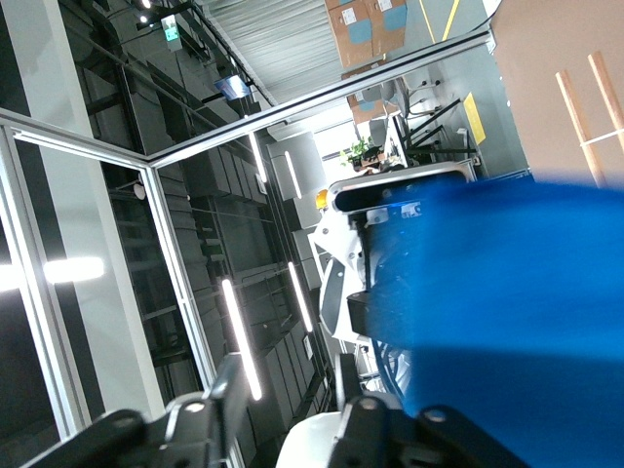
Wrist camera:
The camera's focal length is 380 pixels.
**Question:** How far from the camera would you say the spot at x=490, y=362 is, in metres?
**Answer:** 0.148 metres.

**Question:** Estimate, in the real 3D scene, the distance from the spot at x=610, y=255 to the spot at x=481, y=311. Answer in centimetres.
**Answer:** 5.2 centimetres or so.

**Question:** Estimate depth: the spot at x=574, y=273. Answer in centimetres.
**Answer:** 14.5 centimetres, roughly.

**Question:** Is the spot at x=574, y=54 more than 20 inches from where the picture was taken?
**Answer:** yes

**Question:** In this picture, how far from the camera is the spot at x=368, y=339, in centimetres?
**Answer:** Its depth is about 22.2 centimetres.

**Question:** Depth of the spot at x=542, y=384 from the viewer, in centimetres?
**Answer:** I'd estimate 14.1 centimetres.

